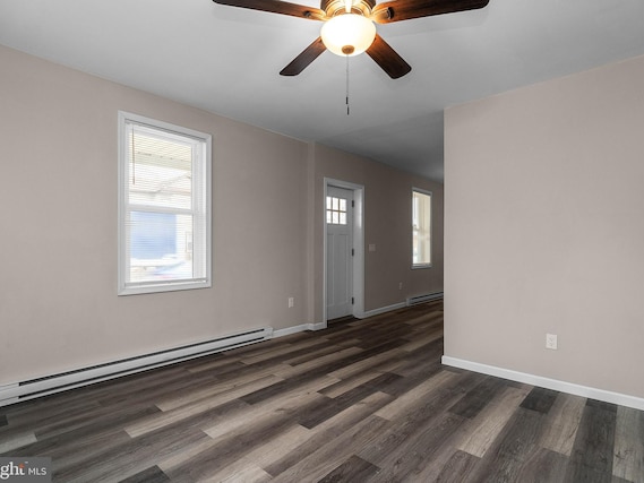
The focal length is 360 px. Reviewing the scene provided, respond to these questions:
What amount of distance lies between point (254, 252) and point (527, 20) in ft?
10.9

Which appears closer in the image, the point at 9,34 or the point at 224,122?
the point at 9,34

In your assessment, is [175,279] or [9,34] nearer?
[9,34]

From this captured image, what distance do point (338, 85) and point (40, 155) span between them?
242 centimetres

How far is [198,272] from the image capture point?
150 inches

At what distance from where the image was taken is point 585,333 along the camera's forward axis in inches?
107

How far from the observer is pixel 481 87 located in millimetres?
3079

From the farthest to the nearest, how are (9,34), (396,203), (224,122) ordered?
(396,203), (224,122), (9,34)

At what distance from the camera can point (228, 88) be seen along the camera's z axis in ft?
10.7

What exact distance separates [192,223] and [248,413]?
205 centimetres

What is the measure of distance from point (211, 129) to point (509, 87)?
293 cm

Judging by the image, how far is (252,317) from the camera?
4.26 metres

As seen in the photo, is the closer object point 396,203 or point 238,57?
point 238,57

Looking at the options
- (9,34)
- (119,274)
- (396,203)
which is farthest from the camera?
(396,203)

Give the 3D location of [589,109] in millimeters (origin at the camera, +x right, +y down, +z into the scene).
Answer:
(2095, -1038, 2730)

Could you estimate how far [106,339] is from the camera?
313 cm

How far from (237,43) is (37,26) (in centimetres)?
126

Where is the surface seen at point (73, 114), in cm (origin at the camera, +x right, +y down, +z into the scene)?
(-200, -102, 295)

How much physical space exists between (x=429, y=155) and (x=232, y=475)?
194 inches

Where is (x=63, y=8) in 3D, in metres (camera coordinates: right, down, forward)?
(-1.55, -1.41, 2.22)

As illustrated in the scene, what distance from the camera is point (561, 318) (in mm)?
2843

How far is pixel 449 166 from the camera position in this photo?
351 centimetres

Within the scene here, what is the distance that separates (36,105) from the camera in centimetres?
279
